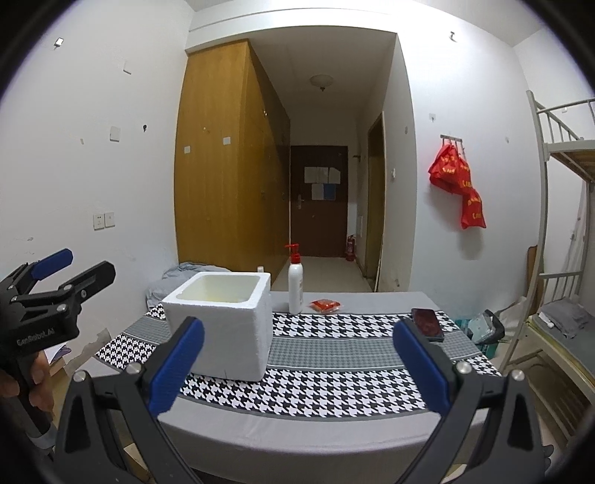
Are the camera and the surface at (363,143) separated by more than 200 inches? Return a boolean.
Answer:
False
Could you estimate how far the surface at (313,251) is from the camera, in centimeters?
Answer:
422.1 centimeters
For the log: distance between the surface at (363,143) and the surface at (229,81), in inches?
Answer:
90.5 inches
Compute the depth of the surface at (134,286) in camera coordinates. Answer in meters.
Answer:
1.228 meters
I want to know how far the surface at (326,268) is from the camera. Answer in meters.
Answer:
3.556 meters
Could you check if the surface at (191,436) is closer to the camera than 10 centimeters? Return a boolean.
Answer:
False
